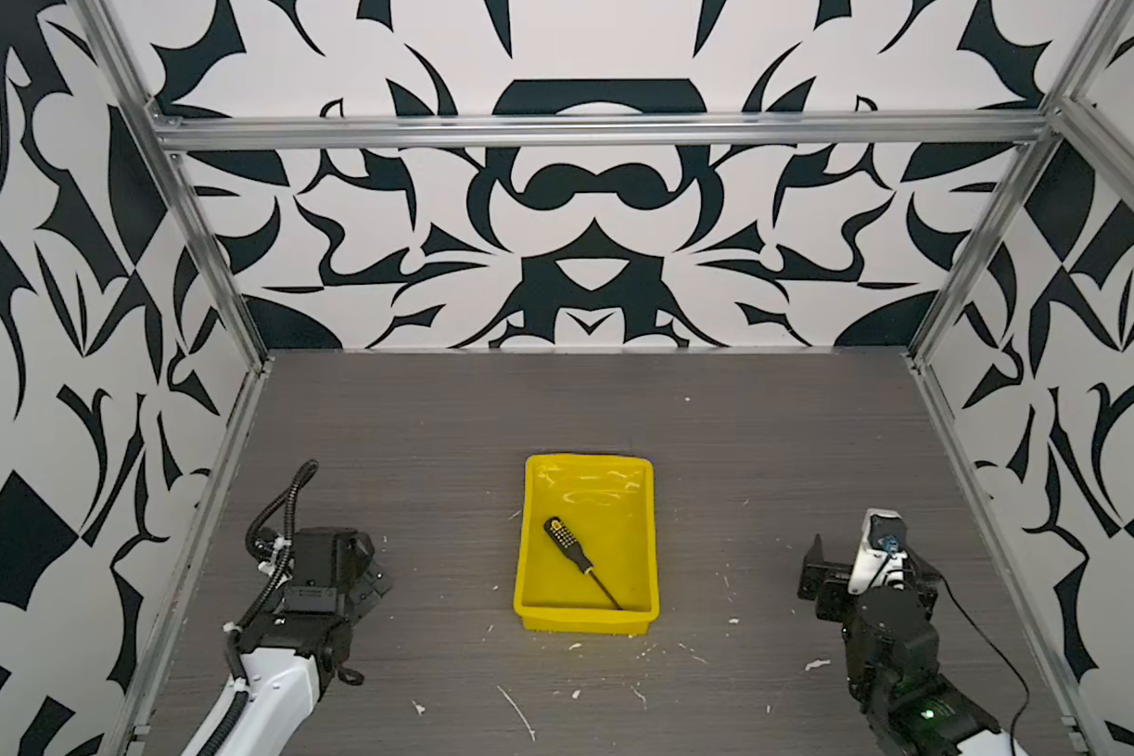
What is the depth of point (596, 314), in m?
1.23
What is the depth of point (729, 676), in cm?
87.9
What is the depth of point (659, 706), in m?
0.85
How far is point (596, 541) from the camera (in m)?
0.99
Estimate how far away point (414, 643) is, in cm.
90.5
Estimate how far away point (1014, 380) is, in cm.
103.0
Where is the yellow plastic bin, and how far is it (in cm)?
(587, 562), 95.9 cm
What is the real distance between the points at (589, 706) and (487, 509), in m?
0.32
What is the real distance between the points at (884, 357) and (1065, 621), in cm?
50.5
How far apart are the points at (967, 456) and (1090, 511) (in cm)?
27.8
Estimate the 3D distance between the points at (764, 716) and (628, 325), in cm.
67.8
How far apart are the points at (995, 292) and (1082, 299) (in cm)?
18.3
